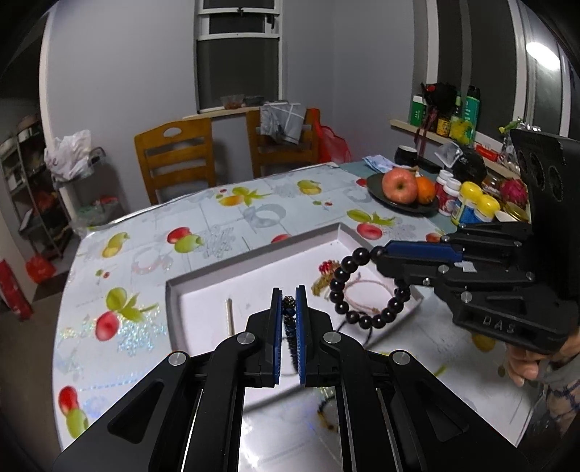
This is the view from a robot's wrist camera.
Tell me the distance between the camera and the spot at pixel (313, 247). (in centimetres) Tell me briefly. That's 37.3 cm.
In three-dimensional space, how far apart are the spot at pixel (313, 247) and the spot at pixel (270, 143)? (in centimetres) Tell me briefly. 97.1 cm
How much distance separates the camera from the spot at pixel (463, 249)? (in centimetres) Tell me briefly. Depth: 13.0 cm.
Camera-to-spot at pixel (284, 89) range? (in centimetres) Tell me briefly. Maybe 116.1 cm.
